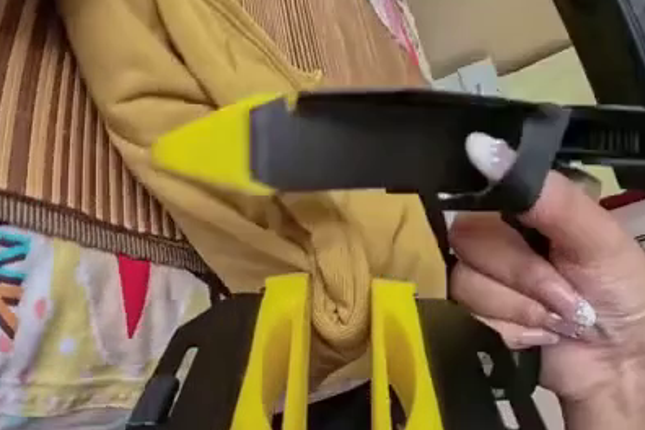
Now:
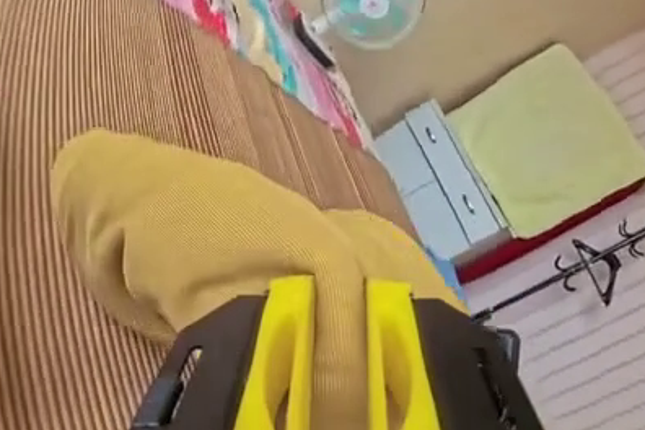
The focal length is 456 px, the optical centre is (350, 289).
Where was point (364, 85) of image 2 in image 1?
[427, 26]
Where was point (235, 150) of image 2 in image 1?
[320, 5]
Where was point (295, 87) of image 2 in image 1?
out of view
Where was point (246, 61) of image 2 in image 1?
out of view
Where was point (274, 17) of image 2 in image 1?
out of view
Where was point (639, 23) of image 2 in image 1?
out of view
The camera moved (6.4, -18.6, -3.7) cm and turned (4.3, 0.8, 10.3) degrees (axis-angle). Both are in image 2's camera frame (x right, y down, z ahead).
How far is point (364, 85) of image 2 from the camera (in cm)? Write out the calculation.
Match in image 1: (427, 26)
Lens distortion: too large to triangulate
Estimated depth ≈ 273.6 cm
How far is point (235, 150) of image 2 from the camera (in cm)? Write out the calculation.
Match in image 1: (320, 5)
Lens distortion: too large to triangulate
Estimated depth ≈ 82.8 cm
